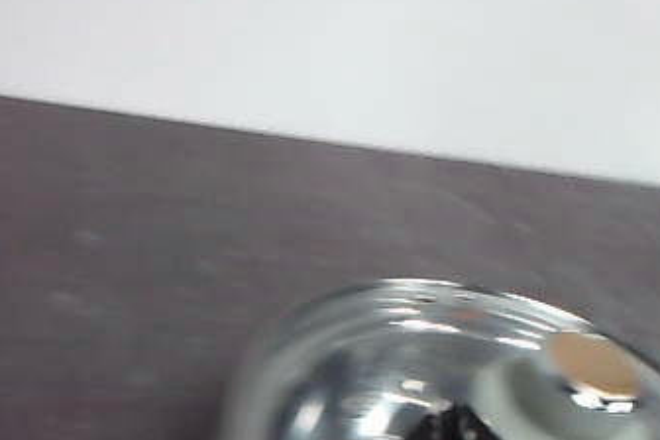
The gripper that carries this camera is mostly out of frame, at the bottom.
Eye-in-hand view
From the fingertips, the distance to the lid located at (340, 395) comes to 266 millimetres.
